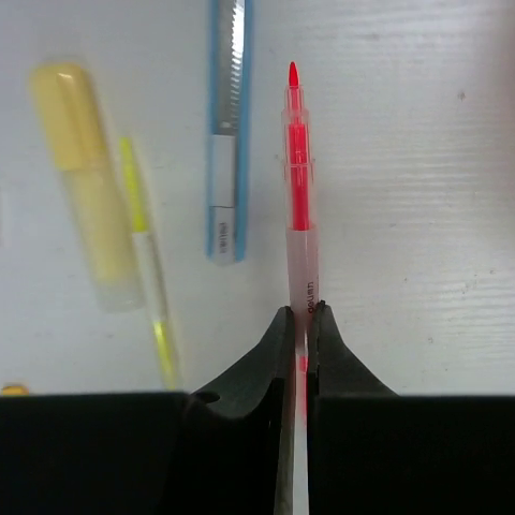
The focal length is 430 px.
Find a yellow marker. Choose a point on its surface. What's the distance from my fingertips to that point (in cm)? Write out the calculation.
Where the fingertips would meet: at (307, 315), depth ≈ 14.9 cm
Yellow marker: at (59, 85), depth ≈ 17.9 cm
Forward = object depth - fingertip depth = 17.9 - 14.9 = 3.0 cm
Right of the fingertips ≈ -10.7 cm
Down from the fingertips ≈ -9.4 cm
Straight-line distance = √(forward² + right² + down²) = √(3.0² + (-10.7)² + (-9.4)²) = 14.6 cm
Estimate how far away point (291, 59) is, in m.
0.18
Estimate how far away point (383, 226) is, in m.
0.21
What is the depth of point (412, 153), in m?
0.20
